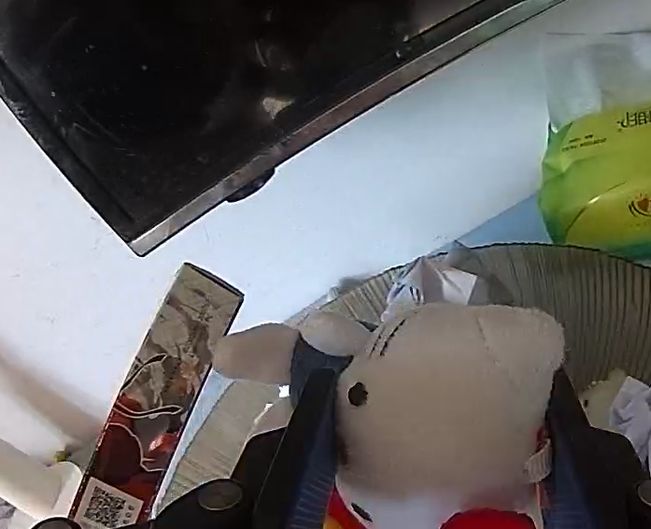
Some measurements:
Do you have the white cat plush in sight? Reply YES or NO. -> YES
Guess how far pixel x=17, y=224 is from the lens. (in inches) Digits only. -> 14.6
